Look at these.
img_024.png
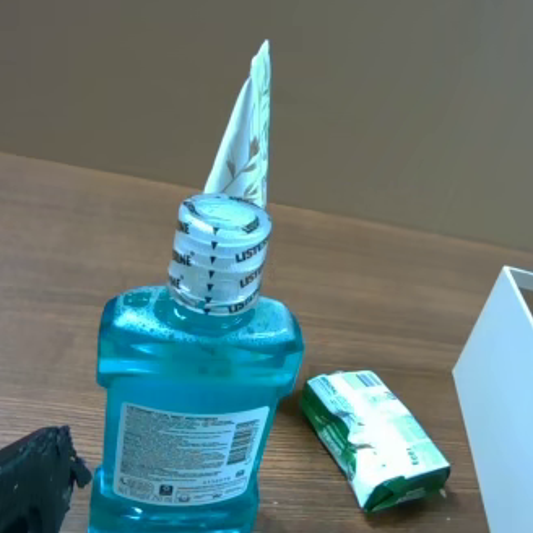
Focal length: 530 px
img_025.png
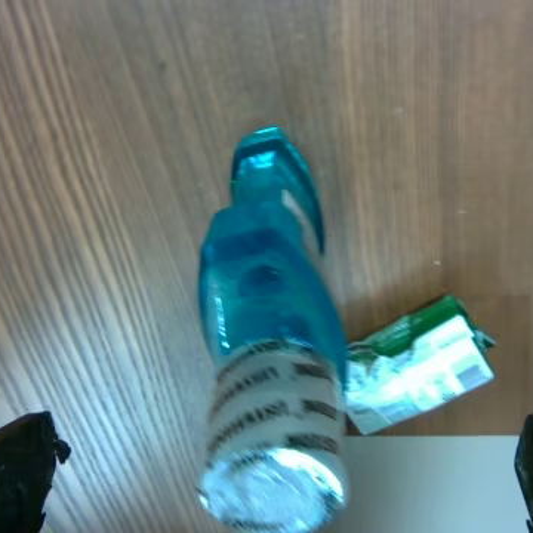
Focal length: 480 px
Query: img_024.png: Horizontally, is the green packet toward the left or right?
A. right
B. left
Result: A.
